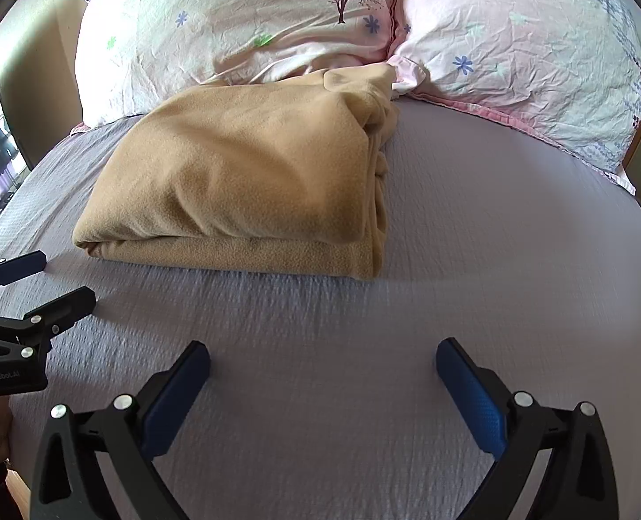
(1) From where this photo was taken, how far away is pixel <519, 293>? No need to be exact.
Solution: Its depth is about 13 centimetres.
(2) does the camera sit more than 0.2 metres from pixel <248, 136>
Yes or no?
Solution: No
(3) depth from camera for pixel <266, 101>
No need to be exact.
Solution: Pixel <266, 101> sits about 16 centimetres away.
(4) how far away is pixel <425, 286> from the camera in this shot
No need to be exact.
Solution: Estimated at 13 centimetres.
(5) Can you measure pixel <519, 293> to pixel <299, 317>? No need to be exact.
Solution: 13 centimetres or so.
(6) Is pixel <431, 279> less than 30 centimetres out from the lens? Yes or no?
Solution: Yes
